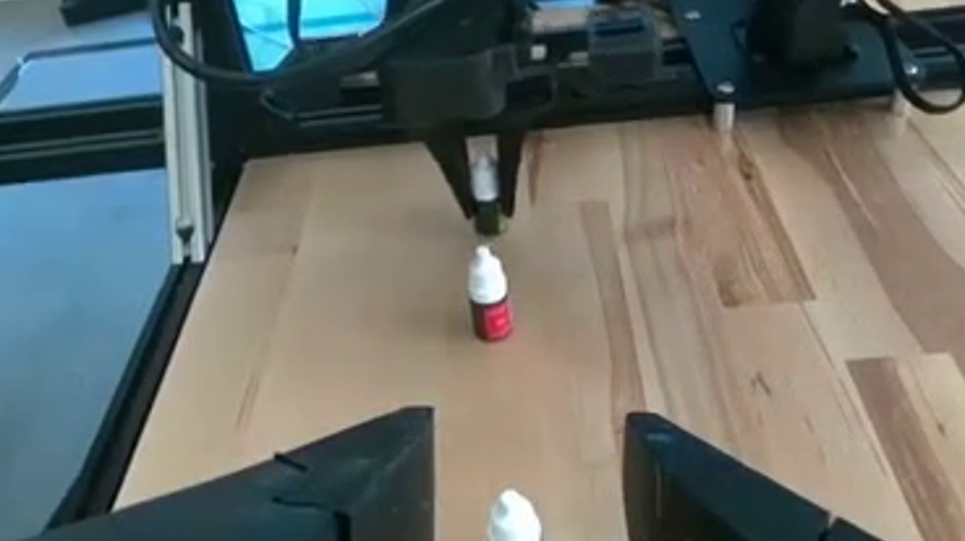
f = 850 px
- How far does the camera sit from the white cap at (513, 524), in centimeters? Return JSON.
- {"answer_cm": 28.1}
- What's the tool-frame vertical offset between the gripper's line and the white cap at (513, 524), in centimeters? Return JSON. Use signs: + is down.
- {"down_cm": 11.2}
